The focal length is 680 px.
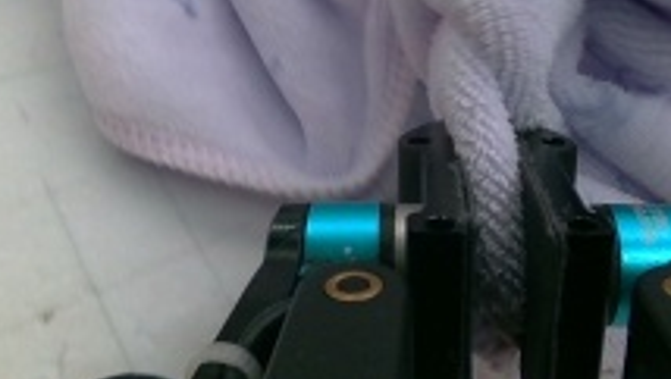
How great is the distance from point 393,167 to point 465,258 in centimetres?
5.1

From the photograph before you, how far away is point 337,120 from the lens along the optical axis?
0.143 meters

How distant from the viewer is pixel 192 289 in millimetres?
130

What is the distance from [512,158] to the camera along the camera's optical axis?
0.296ft

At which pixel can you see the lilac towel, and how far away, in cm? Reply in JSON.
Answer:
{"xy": [625, 7], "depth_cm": 11.0}

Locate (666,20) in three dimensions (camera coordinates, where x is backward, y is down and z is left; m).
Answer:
(-0.110, -0.029, -0.057)

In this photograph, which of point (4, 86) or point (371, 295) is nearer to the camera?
point (371, 295)

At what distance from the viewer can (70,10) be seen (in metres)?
0.140

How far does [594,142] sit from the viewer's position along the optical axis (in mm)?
123

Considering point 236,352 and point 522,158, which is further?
point 522,158

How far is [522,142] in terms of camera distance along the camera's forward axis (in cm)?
9.4

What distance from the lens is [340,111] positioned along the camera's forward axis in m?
0.143

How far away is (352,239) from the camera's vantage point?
8.3 cm

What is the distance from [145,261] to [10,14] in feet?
0.247

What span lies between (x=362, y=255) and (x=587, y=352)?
0.029 m

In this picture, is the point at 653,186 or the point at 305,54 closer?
the point at 653,186

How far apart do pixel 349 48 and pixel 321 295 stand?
88 millimetres

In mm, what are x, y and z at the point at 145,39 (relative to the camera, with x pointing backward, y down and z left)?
(-141, -31, 38)
